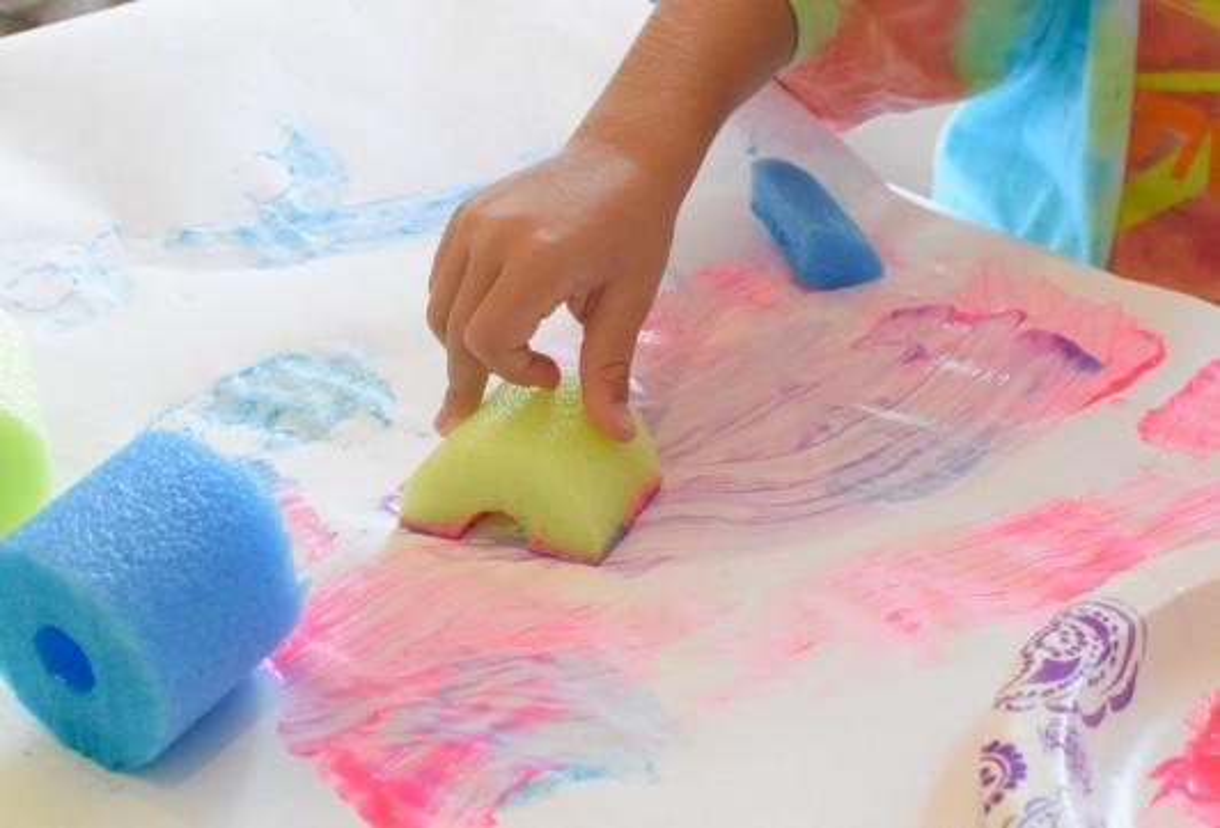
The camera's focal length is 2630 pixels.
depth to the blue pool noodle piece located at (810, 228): 83.6 centimeters
